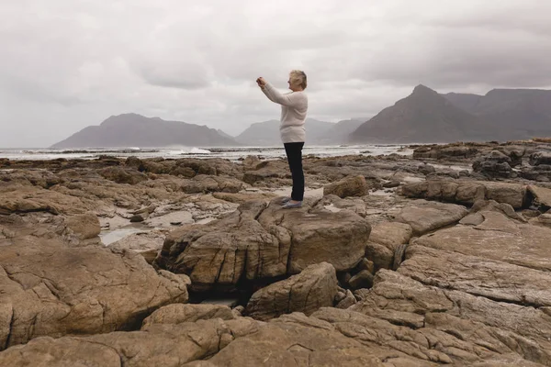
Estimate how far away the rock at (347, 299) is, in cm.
454.7
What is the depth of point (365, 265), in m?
5.891
